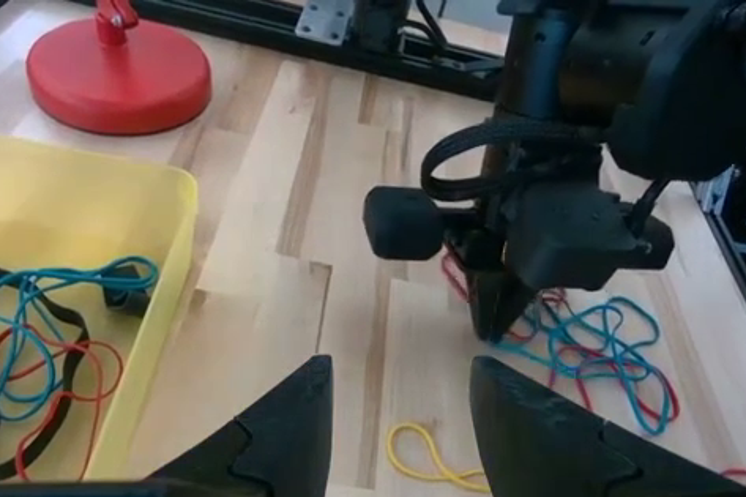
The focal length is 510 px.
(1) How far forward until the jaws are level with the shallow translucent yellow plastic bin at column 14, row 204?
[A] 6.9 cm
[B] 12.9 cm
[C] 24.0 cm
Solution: C
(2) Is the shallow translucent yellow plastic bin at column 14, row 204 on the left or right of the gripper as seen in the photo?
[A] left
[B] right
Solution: A
